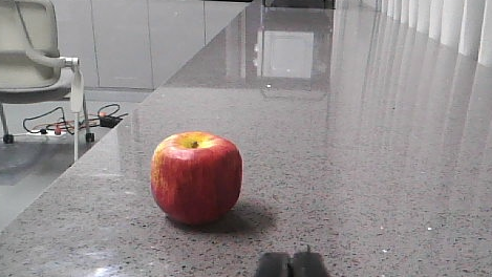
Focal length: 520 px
Please tell me the depth of the apple at x=196, y=177 as seen from the camera. Measure in meters.
Answer: roughly 0.385 metres
Planning a pinch grasp on the apple at x=196, y=177: how wide is it? Measure in meters.
Answer: roughly 0.069 metres
depth from camera for the grey countertop at x=430, y=188
Measure in meters.
Answer: roughly 0.499 metres
